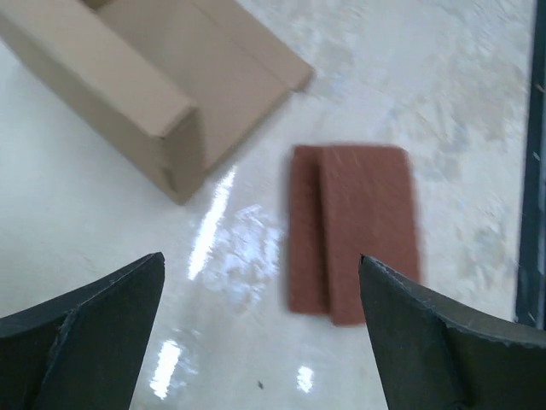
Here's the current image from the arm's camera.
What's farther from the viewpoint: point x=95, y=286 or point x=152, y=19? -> point x=152, y=19
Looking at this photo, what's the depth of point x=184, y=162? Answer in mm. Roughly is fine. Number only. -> 226
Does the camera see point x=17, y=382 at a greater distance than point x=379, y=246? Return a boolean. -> False
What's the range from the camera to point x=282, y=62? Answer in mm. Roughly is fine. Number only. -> 345
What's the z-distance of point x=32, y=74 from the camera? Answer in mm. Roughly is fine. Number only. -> 299
